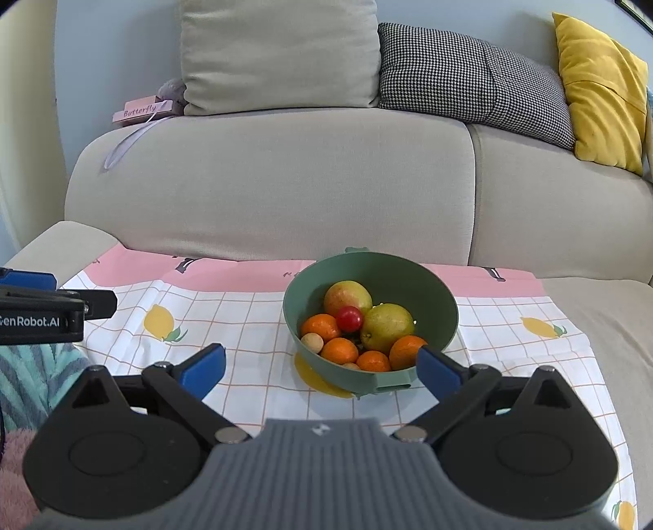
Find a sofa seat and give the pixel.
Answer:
[603,309]

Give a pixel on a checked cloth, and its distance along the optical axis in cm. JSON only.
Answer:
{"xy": [244, 359], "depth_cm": 35.8}

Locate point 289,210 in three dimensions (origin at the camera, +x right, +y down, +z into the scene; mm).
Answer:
(-65, -120, 545)

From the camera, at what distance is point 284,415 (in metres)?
0.298

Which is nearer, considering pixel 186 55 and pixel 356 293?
pixel 356 293

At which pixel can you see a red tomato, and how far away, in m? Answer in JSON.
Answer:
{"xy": [349, 318], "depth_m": 0.346}

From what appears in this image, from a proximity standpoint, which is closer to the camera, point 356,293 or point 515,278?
point 356,293

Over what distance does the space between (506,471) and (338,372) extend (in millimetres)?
239

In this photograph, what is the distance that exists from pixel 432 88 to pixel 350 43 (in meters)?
0.184

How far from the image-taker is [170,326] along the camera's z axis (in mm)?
392

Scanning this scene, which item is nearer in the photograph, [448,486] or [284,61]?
[448,486]

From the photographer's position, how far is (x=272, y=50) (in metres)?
0.474

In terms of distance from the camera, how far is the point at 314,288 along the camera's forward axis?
0.395 metres

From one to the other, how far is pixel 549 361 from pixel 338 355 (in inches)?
11.39

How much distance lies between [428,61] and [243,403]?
2.193 ft

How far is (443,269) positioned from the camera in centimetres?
52.8

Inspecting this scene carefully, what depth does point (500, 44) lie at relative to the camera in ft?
1.631

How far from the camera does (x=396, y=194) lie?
0.532 meters

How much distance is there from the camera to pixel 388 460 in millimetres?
48

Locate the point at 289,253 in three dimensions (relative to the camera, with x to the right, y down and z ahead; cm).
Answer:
(-6.6, -4.3, 56.6)
